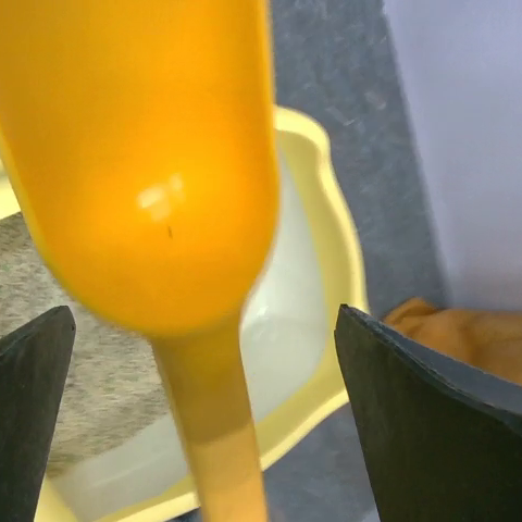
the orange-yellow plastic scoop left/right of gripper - left
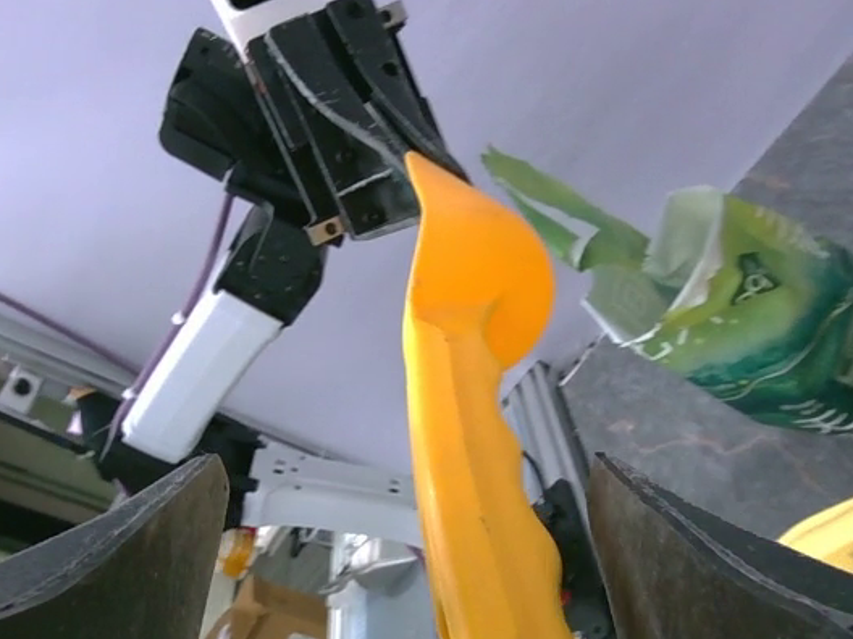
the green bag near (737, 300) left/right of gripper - right
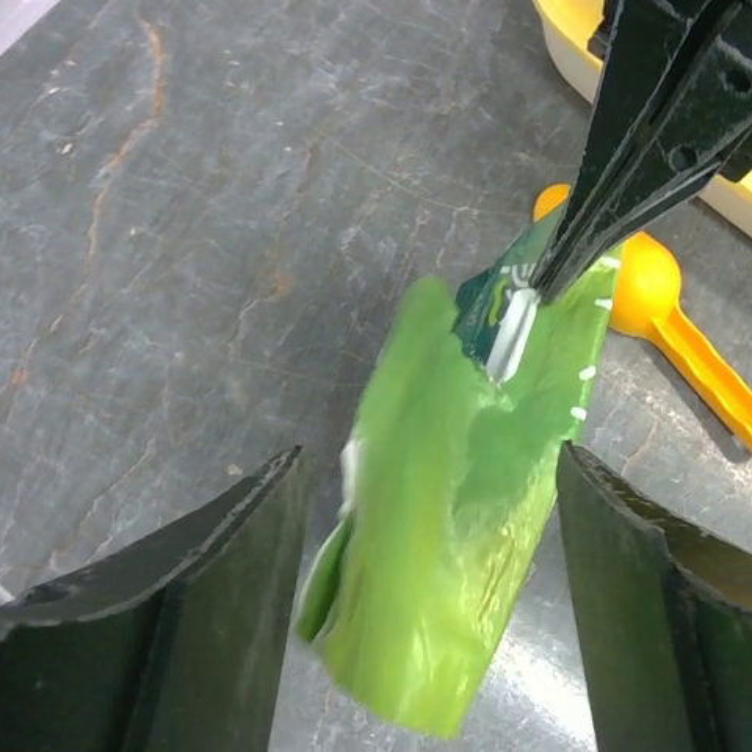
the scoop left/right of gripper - right
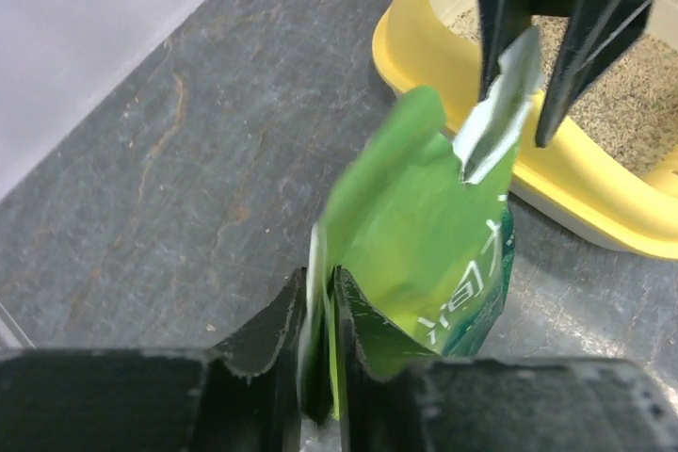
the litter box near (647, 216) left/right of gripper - right
